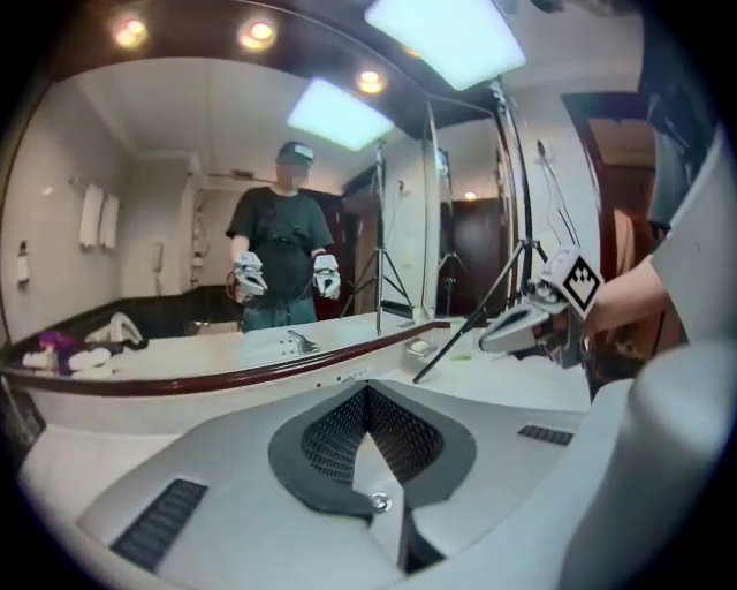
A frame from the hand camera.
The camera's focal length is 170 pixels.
The image puts the surface at (287,157) at a depth of 25.6 inches.
Looking at the surface at (476,184) and the surface at (487,380), what sits nearer the lens is the surface at (487,380).
distance from the surface at (487,380) to the surface at (287,157) is roughly 47.0 inches
The surface at (410,237) is more remote from the camera than the surface at (244,307) by 11.4 inches.
Judging by eye, the surface at (489,171) is 27.3 inches from the camera.
The camera depth at the surface at (404,280) is 41.8 inches.
